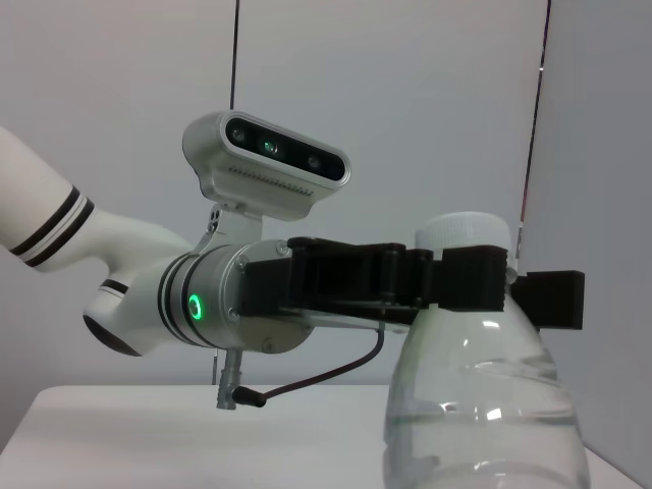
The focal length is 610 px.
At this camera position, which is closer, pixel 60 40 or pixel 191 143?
pixel 191 143

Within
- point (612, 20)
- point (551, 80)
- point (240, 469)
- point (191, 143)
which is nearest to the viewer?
point (191, 143)

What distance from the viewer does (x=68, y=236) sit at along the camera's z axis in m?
0.438

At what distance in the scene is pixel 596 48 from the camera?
0.711 meters

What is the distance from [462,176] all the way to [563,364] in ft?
0.881

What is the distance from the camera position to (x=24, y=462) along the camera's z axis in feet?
1.782

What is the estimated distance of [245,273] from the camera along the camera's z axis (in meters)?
0.286

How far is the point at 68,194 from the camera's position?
44.1 centimetres

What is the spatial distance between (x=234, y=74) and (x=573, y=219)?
440mm

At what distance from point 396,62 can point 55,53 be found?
1.312 ft

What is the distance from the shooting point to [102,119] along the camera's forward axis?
2.350ft

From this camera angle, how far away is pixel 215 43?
2.399 ft

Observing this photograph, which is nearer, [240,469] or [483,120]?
[240,469]

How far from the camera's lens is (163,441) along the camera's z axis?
1.988 feet

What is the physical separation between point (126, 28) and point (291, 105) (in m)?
0.205

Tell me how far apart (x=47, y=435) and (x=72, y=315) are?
179 millimetres

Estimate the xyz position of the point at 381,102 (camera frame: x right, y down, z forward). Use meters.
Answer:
(0.062, -0.183, 0.786)

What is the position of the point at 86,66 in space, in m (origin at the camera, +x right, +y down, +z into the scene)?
(-0.279, -0.203, 0.703)

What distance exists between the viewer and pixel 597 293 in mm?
692

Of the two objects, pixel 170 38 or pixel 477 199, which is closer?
pixel 170 38

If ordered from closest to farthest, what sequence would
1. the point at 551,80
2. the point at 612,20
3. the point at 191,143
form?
the point at 191,143 < the point at 612,20 < the point at 551,80

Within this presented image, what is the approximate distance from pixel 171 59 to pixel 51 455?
0.442 m

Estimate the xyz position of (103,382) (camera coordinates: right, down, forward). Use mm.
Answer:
(-280, 167, 759)
